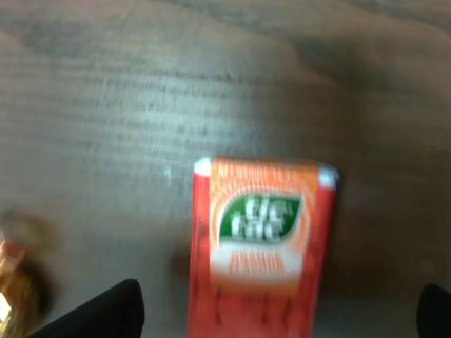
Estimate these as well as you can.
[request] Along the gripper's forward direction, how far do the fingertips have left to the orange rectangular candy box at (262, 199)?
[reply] About 0.4 inches, forward only.
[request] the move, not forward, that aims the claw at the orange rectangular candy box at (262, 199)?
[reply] 0.1 inches to the left and 1.1 inches up in the gripper's frame.
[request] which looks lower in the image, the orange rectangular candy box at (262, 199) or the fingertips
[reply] The fingertips are lower in the image.
